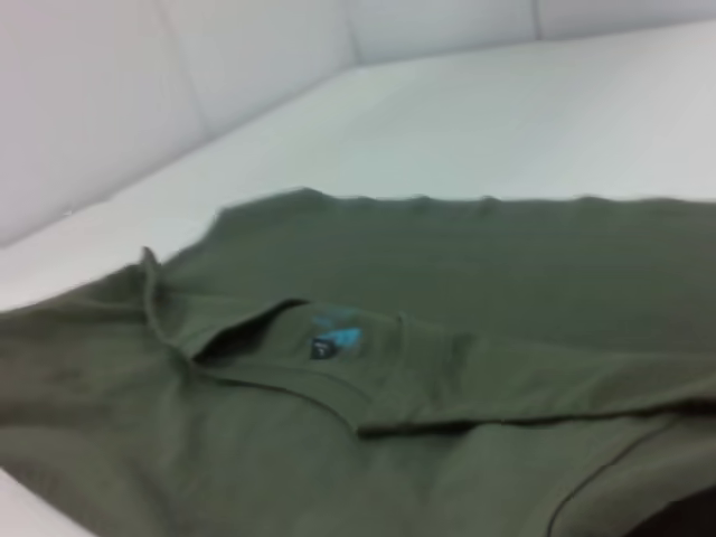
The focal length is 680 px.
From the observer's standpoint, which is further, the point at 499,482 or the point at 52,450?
the point at 52,450

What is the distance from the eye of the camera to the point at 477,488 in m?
0.302

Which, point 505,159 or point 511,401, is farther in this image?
point 505,159

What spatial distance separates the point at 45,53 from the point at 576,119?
655 mm

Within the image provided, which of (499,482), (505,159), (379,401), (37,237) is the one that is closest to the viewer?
(499,482)

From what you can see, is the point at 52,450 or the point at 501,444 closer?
the point at 501,444

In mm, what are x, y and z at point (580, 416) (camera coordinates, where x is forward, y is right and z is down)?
(328, 104, 70)

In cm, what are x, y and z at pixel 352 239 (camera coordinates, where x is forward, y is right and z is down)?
(59.0, -1.0, -2.7)

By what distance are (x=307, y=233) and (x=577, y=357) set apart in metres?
0.329

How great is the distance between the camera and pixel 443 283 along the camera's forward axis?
47.7 centimetres

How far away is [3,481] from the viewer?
16.08 inches

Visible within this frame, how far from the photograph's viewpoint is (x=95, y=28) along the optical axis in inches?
35.97

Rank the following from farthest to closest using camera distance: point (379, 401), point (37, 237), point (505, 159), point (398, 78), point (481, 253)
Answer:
point (398, 78)
point (37, 237)
point (505, 159)
point (481, 253)
point (379, 401)

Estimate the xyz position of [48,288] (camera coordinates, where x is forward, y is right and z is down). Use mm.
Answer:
(690, -319, 18)

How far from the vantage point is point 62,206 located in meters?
0.913

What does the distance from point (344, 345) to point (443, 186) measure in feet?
0.881

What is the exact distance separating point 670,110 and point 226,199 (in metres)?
0.488

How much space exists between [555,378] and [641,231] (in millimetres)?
172

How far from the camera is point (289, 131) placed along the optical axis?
101.7cm

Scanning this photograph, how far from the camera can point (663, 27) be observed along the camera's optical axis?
3.171ft

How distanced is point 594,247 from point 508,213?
0.336ft

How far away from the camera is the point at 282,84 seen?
46.82 inches

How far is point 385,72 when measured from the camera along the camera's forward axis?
1216 millimetres
